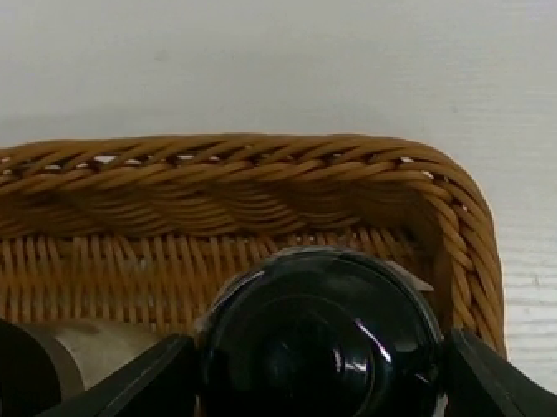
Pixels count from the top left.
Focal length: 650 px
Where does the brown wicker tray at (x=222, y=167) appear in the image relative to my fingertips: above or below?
above
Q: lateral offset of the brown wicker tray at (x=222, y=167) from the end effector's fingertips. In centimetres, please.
left by 3.5 cm
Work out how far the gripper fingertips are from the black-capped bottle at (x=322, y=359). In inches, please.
0.8 in
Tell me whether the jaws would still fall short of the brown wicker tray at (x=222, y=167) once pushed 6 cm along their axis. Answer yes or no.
yes
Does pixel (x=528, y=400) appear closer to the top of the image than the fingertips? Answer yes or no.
no
